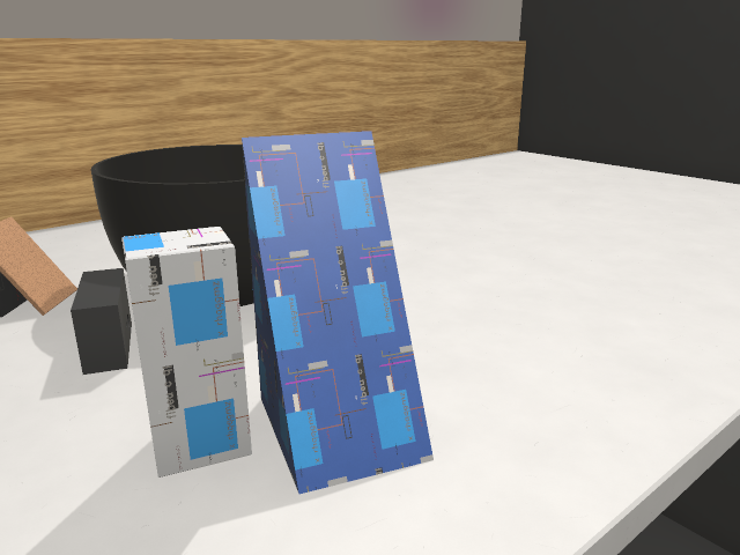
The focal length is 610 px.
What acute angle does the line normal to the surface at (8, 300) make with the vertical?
About 90°.
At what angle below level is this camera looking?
About 21°.
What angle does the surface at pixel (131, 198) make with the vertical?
About 1°.
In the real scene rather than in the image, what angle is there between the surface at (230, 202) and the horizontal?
About 89°.
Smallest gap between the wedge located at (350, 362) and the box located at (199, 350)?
About 2 cm.
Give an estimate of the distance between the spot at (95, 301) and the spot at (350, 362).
About 22 cm.
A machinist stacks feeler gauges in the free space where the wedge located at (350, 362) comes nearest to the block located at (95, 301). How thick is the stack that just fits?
About 12 cm.
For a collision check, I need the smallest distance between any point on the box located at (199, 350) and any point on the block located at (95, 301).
About 10 cm.
